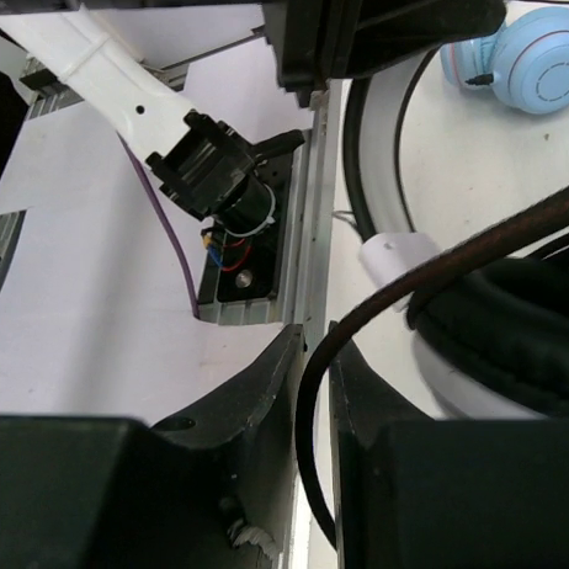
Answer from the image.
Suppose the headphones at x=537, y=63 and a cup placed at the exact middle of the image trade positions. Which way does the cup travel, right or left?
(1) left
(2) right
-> 2
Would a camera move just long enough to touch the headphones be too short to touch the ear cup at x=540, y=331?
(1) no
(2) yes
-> 1
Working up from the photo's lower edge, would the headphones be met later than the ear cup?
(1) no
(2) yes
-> 2
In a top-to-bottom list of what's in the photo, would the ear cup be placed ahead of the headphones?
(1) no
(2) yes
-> 1
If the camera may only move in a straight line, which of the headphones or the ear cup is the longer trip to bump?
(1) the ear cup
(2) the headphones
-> 2
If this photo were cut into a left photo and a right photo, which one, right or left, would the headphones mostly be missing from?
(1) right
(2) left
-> 2
